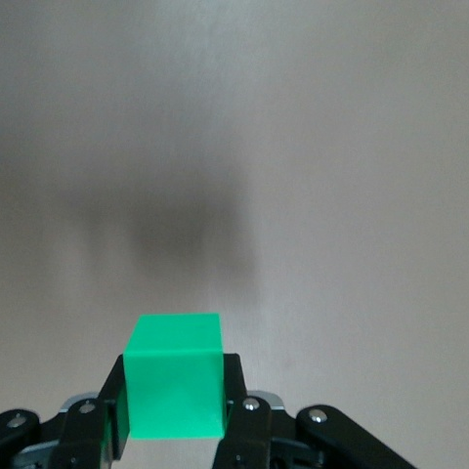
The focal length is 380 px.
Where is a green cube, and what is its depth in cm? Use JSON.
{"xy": [174, 352], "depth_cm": 13.4}
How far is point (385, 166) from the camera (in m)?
0.282
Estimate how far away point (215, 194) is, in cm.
28.1
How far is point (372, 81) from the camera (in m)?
0.286
